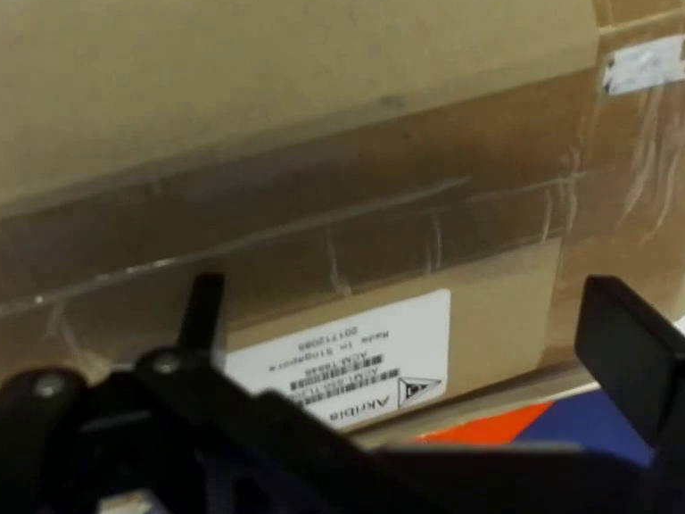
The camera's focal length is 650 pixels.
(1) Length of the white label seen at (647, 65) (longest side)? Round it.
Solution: 2 centimeters.
